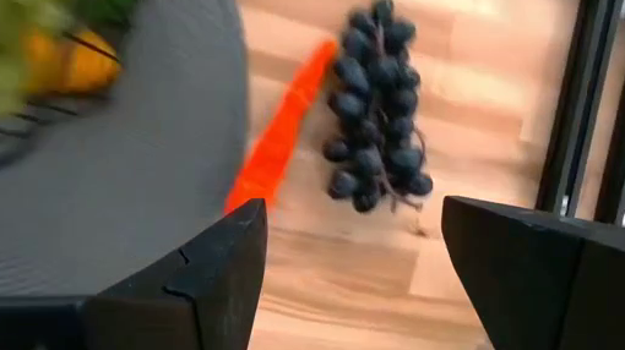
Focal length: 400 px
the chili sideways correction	left: 3.7 centimeters
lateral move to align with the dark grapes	right: 2.6 centimeters
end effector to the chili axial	15.7 centimeters
